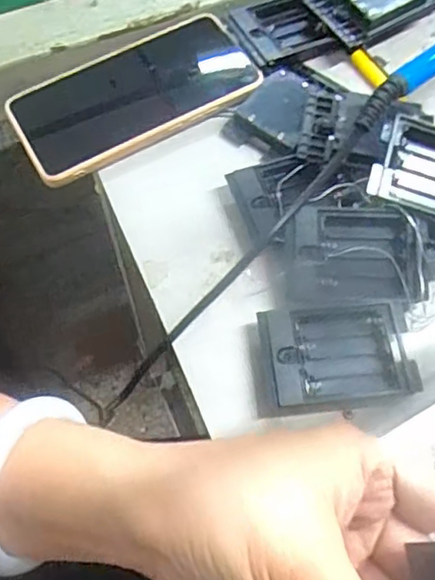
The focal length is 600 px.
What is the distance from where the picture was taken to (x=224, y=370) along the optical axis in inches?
13.36

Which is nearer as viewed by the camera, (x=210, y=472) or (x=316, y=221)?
(x=210, y=472)

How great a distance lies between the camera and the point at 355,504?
20.9 centimetres

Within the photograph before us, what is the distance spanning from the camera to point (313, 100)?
0.390 meters

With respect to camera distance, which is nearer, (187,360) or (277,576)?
(277,576)

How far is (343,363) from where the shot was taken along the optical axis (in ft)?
1.099

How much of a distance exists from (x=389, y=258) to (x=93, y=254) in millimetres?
835

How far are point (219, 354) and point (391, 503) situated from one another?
0.148 m

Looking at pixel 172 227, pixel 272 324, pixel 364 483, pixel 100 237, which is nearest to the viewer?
pixel 364 483

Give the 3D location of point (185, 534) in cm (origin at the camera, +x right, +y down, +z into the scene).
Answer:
(-1.0, 8.0, 19.8)

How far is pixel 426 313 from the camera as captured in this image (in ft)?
1.137

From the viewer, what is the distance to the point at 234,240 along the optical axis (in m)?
0.369

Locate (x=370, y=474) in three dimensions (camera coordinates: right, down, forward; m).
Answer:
(0.054, 0.065, 0.213)

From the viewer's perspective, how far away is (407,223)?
13.69 inches

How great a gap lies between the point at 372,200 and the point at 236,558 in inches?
8.74

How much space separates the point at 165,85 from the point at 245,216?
15.7 centimetres

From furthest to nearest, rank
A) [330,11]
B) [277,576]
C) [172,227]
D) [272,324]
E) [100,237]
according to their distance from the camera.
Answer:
[100,237], [330,11], [172,227], [272,324], [277,576]

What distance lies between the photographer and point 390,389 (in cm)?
32.5

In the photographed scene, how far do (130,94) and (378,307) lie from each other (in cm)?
25.4

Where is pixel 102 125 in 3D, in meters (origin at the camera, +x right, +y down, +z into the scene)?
(-0.094, -0.135, 0.488)

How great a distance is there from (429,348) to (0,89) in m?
0.322

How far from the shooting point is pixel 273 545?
19.0cm

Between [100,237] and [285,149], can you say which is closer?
[285,149]
